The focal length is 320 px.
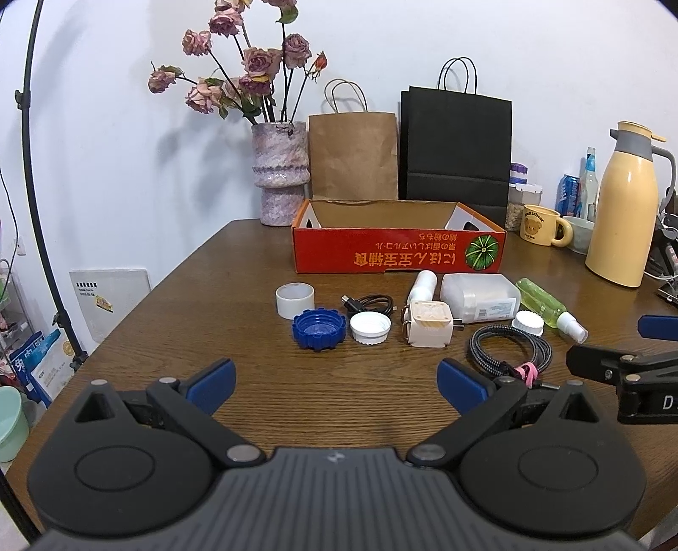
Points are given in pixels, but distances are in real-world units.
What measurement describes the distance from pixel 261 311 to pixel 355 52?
663 millimetres

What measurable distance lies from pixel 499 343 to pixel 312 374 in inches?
7.77

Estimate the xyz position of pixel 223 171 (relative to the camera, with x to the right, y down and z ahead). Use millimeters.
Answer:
(-304, -297, 765)

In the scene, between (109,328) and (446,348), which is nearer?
(446,348)

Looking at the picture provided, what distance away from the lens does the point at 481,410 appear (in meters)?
0.075

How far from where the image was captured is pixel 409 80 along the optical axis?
0.651m

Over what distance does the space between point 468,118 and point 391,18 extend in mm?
335

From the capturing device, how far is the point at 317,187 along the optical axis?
28.83 inches

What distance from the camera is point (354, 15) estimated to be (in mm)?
577

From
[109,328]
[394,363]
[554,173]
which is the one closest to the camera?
[394,363]

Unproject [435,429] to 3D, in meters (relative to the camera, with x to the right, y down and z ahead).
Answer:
(0.074, 0.110, 0.211)

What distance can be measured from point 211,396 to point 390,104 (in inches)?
30.31

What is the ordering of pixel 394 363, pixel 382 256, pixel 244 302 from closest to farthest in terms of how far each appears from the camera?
pixel 394 363
pixel 244 302
pixel 382 256

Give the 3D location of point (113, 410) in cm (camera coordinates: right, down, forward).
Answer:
(-6.1, 3.4, 6.5)

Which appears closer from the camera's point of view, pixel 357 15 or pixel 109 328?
pixel 357 15

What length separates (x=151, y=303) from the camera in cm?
38.8

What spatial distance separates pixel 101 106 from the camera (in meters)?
0.659

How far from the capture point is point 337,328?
0.309 meters

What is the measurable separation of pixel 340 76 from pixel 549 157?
61.8 centimetres

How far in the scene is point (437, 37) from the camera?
1.937ft

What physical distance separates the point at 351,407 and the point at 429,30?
84.1 centimetres

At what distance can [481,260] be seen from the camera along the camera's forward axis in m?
0.455
